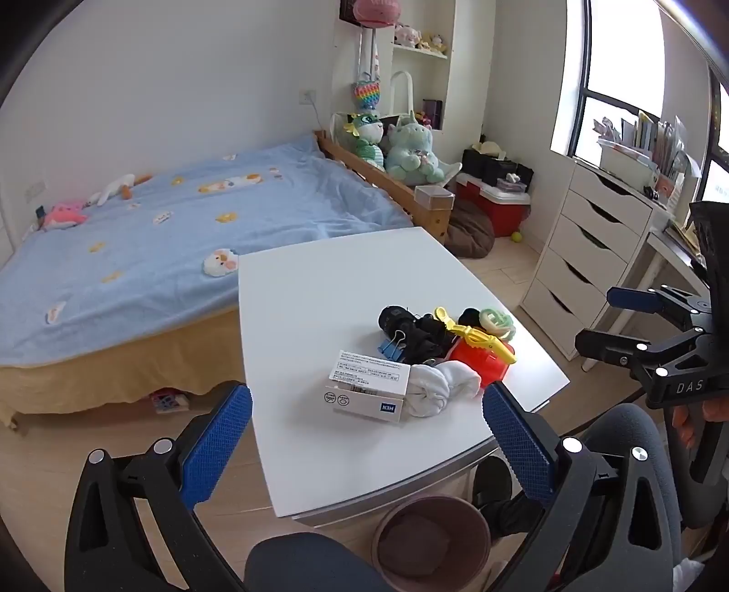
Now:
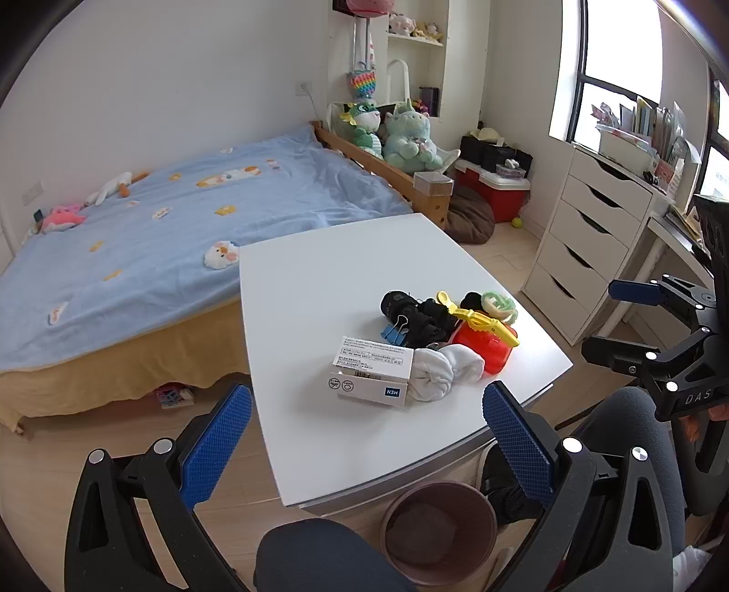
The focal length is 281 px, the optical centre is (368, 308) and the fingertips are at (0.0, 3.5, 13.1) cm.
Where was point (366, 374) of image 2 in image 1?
[362, 389]
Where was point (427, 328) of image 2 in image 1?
[424, 344]
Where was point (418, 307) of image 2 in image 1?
[416, 322]
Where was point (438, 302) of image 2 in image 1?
[436, 318]
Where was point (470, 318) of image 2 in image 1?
[468, 335]
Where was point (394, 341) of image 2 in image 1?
[391, 356]
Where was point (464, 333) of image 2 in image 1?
[462, 349]
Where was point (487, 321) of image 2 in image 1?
[484, 337]
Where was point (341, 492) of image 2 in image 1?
[334, 504]
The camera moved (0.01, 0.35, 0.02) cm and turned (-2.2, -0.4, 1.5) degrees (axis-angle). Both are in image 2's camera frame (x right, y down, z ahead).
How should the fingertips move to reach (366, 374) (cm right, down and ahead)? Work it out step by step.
Same point in image 1: (362, 389)
Lens distortion: small
Corrected for the turn = (362, 389) rotated by (2.2, 0.4, -1.5) degrees = (366, 378)
Disparity in y = 378 − 374 = 4 px, too small to triangulate
Depth by eye ≈ 22.6 cm
Right of the camera = (x − centre x) × depth ÷ focal length = (366 − 368) × 22.6 ÷ 281 = -0.2 cm
Down from the camera = (y − centre y) × depth ÷ focal length = (374 − 308) × 22.6 ÷ 281 = 5.3 cm
Offset = (right, down, depth) − fingertips = (-0.2, 5.3, 22.6) − (0.0, 3.5, 13.1) = (-0.2, 1.8, 9.5) cm
If I closed now, would that point be between the fingertips? no
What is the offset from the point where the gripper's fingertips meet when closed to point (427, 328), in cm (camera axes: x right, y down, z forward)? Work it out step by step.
Same point in image 1: (424, 344)
Lens distortion: small
Corrected for the turn = (424, 344) rotated by (2.2, 0.4, -1.5) degrees = (427, 332)
Disparity in y = 332 − 328 = 4 px, too small to triangulate
Depth by eye ≈ 25.5 cm
Right of the camera = (x − centre x) × depth ÷ focal length = (427 − 368) × 25.5 ÷ 281 = 5.4 cm
Down from the camera = (y − centre y) × depth ÷ focal length = (328 − 308) × 25.5 ÷ 281 = 1.8 cm
Offset = (right, down, depth) − fingertips = (5.4, 1.8, 25.5) − (0.0, 3.5, 13.1) = (5.4, -1.7, 12.4) cm
If I closed now, would that point be between the fingertips? no
